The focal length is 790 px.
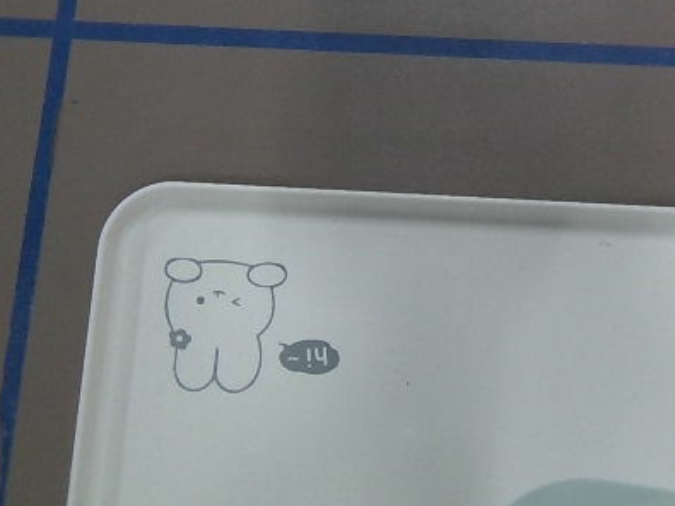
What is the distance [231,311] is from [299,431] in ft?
0.217

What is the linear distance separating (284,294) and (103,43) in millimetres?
163

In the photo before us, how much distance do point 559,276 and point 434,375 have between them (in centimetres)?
7.6

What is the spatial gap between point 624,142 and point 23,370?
0.316 metres

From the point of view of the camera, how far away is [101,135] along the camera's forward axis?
41.3cm

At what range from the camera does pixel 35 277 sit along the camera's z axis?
0.410 meters

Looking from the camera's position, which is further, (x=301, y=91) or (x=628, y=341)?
(x=301, y=91)

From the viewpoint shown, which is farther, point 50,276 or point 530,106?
point 50,276

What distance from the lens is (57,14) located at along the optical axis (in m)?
0.423

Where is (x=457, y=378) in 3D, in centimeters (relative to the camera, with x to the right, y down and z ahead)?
(5.7, 6.0, 37.3)

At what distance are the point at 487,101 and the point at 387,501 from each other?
19.9 centimetres

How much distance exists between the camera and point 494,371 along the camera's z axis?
37.1 cm

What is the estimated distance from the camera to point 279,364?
1.265ft

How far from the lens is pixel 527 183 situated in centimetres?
38.0

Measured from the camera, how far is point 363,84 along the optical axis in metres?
0.397

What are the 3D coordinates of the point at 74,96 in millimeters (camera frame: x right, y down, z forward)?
(-134, -81, 417)

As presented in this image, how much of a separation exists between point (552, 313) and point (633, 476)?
82 mm

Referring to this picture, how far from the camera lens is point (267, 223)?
15.47 inches

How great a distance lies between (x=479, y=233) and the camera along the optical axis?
378 millimetres

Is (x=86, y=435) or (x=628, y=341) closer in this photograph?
(x=628, y=341)

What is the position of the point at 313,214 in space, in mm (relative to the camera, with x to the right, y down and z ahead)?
(-11, -19, 390)
